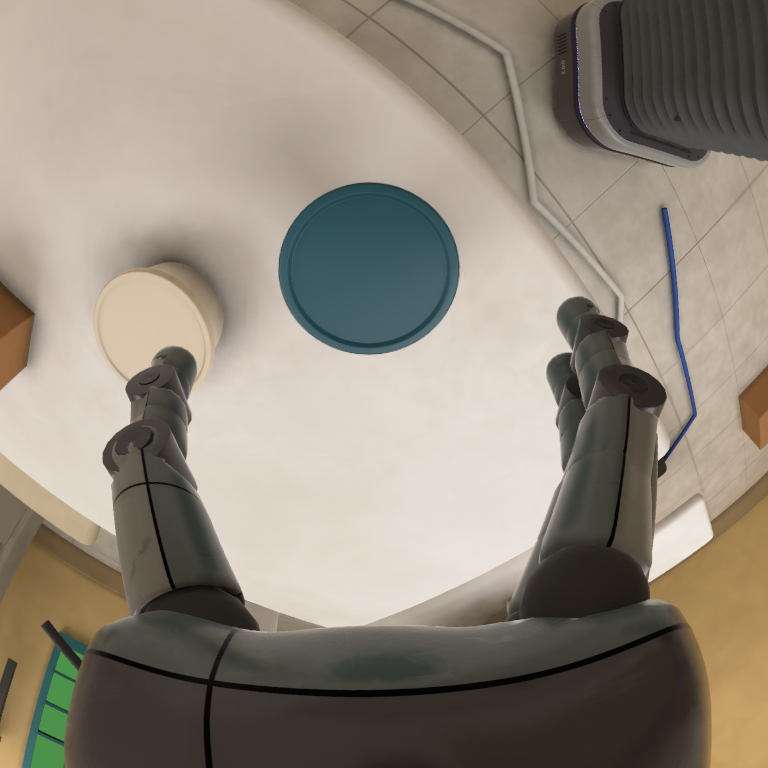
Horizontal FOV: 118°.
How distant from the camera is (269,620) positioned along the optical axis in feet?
4.20

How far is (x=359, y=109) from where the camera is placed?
23.5 centimetres

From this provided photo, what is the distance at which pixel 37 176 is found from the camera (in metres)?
0.22

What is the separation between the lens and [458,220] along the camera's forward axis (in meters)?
0.29

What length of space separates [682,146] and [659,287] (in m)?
0.64

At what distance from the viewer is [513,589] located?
1.26 meters

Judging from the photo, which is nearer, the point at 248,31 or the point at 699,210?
the point at 248,31

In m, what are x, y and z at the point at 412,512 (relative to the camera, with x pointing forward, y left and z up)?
(0.496, -0.040, -0.179)

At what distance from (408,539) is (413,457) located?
0.18 meters

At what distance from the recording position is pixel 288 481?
0.46 metres

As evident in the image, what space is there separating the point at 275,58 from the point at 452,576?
76.5 cm

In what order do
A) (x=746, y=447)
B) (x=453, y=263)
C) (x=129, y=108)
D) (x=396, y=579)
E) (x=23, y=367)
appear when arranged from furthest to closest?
(x=746, y=447)
(x=396, y=579)
(x=23, y=367)
(x=129, y=108)
(x=453, y=263)

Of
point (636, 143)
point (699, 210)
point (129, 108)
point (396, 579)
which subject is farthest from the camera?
point (699, 210)

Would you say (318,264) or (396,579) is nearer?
(318,264)

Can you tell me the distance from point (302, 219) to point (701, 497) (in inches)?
64.49

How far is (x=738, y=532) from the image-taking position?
2017 mm

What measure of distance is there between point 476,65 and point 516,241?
0.93 metres

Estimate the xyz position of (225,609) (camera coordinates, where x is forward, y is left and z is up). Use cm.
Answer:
(4.7, 2.5, -3.5)

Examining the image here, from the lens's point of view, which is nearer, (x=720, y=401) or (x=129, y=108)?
(x=129, y=108)

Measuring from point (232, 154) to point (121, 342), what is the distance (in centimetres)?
18.9

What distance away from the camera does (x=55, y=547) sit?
200.9 centimetres

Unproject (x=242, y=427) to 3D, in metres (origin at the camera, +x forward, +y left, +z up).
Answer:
(0.404, 0.162, -0.050)

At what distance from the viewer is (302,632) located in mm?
37
